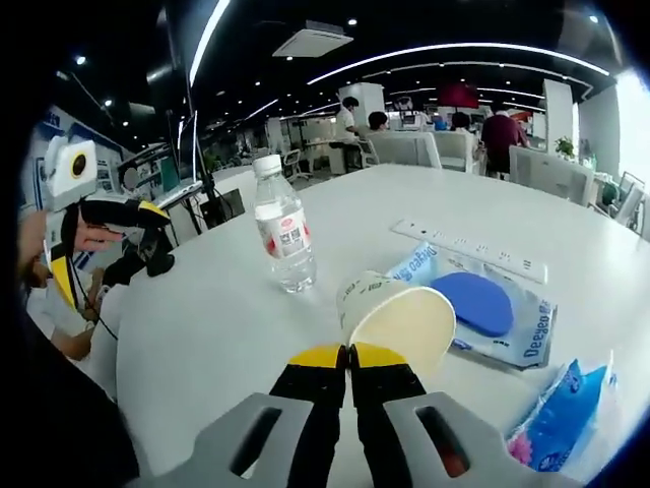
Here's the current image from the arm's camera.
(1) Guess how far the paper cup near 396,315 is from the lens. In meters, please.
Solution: approx. 0.116 m
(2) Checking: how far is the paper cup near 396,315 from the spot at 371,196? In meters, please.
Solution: approx. 0.518 m
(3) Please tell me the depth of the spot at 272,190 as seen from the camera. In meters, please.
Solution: approx. 0.222 m
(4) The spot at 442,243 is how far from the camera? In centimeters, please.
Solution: approx. 34.7 cm
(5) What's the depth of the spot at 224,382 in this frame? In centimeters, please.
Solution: approx. 17.3 cm
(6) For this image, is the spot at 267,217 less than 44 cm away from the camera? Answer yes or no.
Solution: yes
